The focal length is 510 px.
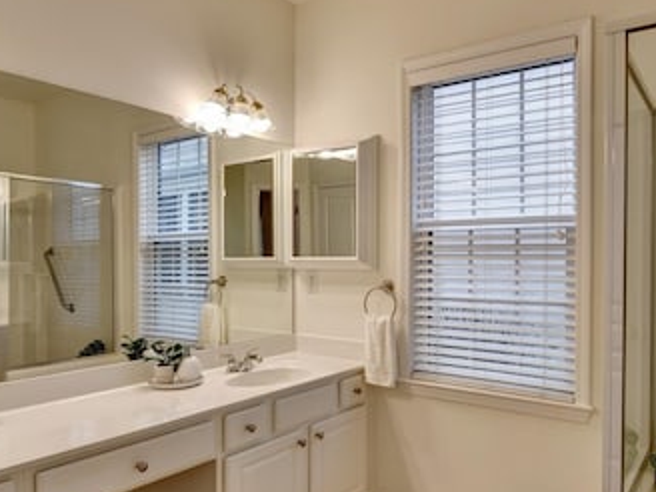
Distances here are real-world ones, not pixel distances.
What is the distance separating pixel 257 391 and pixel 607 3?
2118 millimetres

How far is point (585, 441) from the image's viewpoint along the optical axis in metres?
1.89

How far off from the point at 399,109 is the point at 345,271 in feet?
2.89

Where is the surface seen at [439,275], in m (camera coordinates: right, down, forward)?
(0.56, 0.14, 2.39)

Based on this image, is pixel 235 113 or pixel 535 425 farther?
pixel 235 113

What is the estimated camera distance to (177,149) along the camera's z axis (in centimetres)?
253

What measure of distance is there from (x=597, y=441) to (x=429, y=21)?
2056mm

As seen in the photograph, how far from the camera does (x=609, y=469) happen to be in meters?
1.24

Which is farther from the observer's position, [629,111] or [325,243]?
[325,243]

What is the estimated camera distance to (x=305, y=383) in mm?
2248

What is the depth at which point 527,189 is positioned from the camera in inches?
82.9

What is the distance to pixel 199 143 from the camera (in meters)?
2.60

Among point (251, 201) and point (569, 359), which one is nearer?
point (569, 359)

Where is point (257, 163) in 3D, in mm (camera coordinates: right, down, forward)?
(-340, -435, 2843)

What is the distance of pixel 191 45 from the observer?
2.56 m

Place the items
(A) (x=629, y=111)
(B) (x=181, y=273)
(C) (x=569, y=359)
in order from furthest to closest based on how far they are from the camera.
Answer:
(B) (x=181, y=273), (C) (x=569, y=359), (A) (x=629, y=111)

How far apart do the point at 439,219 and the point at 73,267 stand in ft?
5.04

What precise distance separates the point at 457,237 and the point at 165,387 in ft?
4.67

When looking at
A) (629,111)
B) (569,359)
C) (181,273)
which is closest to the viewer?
(629,111)

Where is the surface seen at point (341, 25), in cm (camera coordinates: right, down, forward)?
(11, -119, 283)

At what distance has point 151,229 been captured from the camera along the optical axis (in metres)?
2.45

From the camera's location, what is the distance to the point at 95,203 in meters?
2.25

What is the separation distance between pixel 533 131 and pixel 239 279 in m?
1.62
